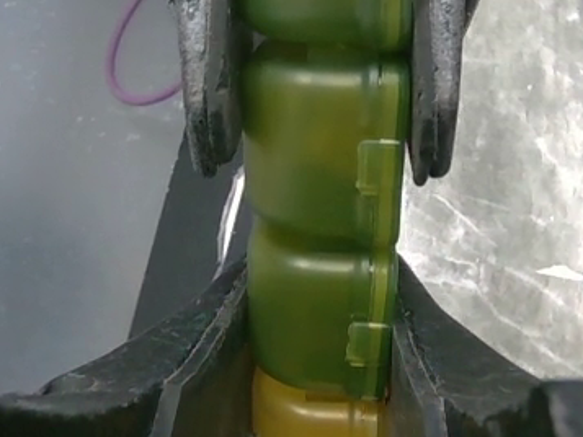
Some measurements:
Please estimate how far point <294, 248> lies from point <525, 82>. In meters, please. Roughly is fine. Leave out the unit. 0.36
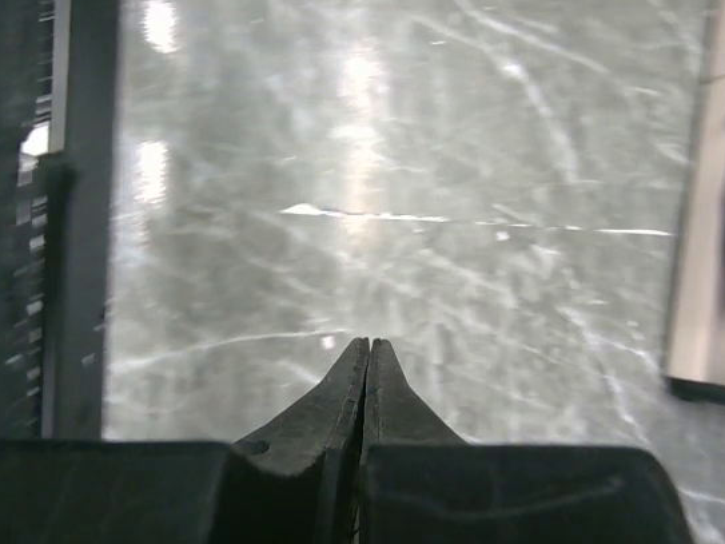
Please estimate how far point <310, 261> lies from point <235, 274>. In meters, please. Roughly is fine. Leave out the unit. 0.05
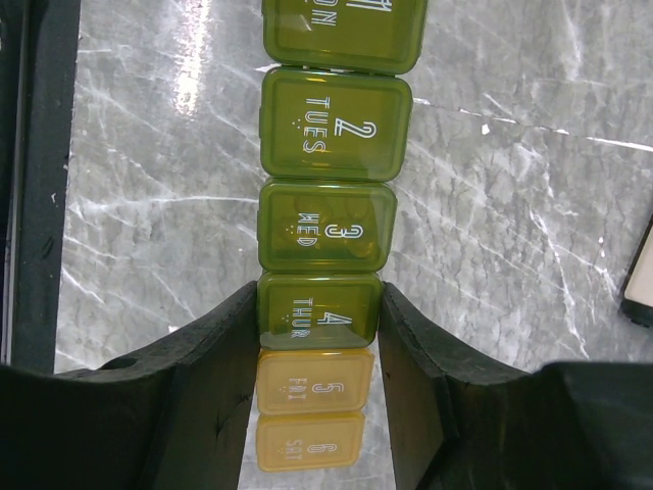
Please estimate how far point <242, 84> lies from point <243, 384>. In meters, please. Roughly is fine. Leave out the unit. 0.19
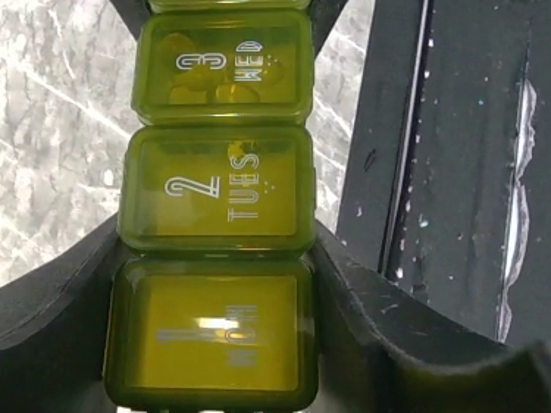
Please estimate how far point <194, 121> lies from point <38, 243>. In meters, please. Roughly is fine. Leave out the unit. 0.23
